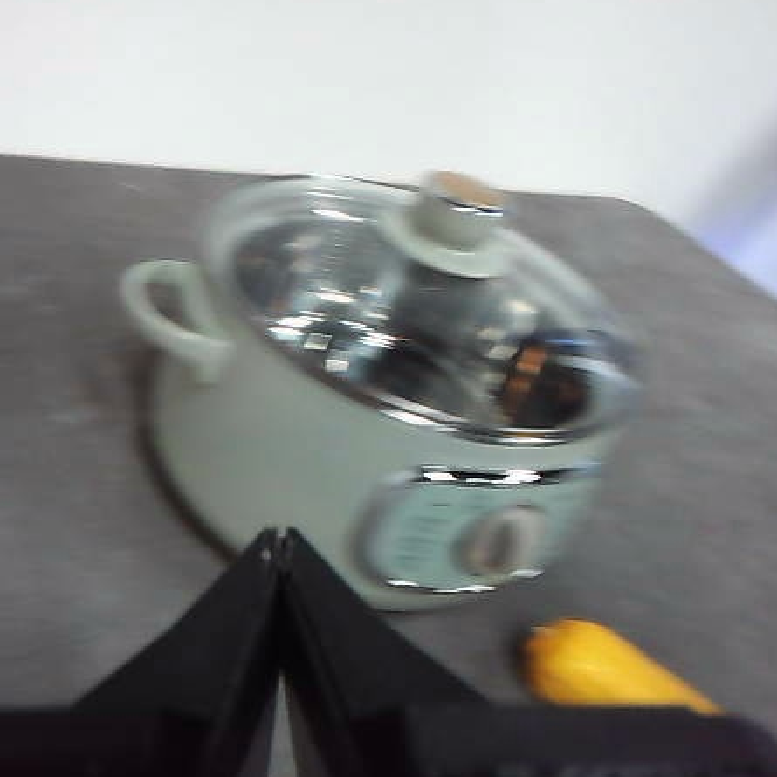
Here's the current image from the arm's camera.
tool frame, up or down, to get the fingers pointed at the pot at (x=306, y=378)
Down

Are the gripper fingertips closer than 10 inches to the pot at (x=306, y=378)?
Yes

